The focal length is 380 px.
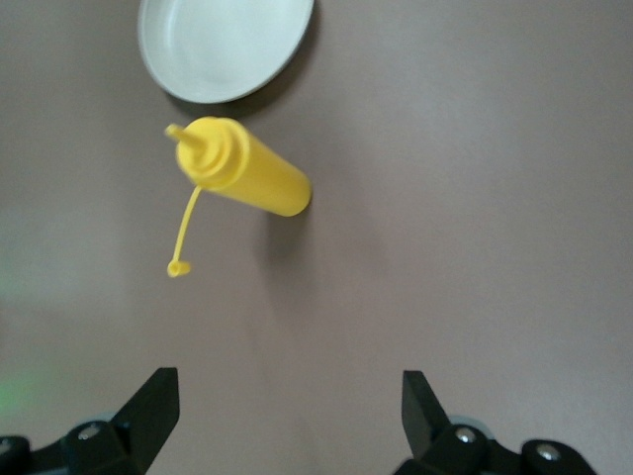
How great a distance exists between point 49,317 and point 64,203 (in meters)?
0.139

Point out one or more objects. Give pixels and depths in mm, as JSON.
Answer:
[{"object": "beige-white plate", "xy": [223, 45], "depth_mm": 413}, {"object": "yellow squeeze bottle", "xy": [243, 171], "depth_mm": 249}]

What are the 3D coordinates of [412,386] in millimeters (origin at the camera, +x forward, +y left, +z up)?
(132, -33, -51)

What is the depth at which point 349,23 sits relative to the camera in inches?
14.79

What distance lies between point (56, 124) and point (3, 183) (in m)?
0.113

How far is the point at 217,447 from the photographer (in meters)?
0.376

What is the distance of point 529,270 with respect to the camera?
0.309m

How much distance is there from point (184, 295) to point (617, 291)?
0.388 metres

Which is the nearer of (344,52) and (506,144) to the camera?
(506,144)

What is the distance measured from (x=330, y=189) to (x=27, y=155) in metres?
0.418

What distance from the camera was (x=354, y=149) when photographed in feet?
1.186

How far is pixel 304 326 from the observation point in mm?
359

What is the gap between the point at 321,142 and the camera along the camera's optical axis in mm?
372

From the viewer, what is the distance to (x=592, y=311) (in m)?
0.293

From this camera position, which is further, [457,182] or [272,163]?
[457,182]

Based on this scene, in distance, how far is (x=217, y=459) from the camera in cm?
37.5

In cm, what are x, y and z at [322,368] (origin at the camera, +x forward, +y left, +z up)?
(35.1, -0.4, -11.9)

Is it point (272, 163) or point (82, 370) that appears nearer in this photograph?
point (272, 163)
